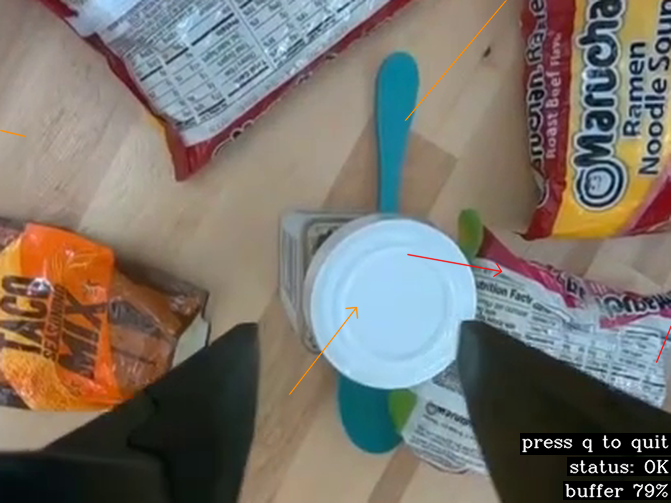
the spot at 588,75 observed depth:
21.9 cm
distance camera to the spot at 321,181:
23.8 cm
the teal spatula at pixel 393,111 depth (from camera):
23.9 cm
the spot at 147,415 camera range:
6.5 cm
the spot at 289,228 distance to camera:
22.3 cm
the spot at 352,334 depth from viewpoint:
13.5 cm
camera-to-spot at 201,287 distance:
23.0 cm
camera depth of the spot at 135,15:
18.3 cm
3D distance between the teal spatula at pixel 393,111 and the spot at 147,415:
20.0 cm
